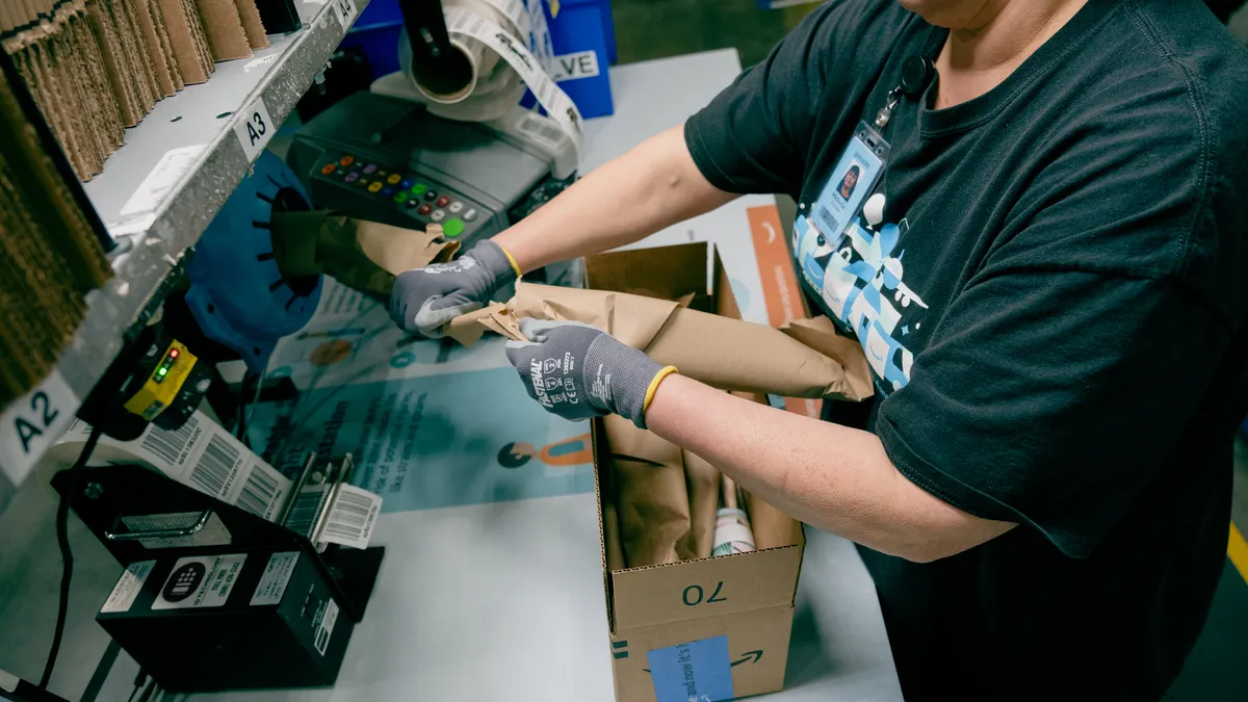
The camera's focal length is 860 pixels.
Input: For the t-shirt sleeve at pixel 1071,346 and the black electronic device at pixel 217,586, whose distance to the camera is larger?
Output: The black electronic device
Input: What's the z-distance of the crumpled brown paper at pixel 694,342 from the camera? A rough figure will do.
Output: About 77 cm
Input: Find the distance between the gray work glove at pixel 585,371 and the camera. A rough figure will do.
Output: About 72 cm
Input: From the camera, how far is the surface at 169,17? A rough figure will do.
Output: About 59 cm
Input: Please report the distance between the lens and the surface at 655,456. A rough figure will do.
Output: About 83 cm
